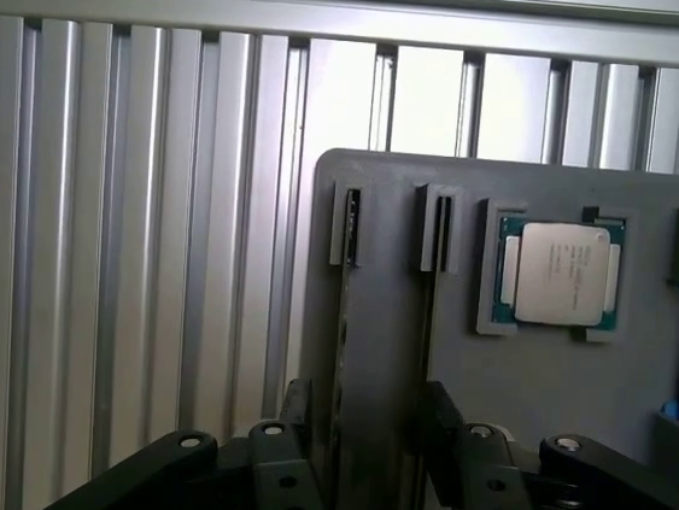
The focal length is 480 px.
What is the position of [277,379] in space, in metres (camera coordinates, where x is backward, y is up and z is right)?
(-0.219, -0.058, -0.029)

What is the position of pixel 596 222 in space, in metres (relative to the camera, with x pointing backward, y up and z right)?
(-0.204, 0.014, 0.109)

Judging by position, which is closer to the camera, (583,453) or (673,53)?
(583,453)

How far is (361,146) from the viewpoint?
216mm

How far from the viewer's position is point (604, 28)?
0.717 feet

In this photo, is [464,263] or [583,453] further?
[464,263]

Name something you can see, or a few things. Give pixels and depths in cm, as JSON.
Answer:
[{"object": "slotted grey holder plate", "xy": [569, 386], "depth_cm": 21.5}, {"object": "ram", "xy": [341, 328], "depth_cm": 19.7}, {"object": "processor chip", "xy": [555, 274], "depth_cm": 19.9}]

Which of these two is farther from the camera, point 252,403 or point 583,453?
point 252,403

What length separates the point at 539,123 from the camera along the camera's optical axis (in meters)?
0.218

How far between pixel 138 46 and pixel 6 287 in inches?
4.97

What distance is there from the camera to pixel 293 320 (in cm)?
21.7

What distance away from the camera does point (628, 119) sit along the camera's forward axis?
8.66 inches

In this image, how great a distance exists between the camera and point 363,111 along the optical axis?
21.6cm

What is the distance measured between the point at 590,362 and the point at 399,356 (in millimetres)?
86

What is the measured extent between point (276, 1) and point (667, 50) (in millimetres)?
180

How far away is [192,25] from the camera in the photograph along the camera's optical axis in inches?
8.34

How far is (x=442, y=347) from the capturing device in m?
0.212
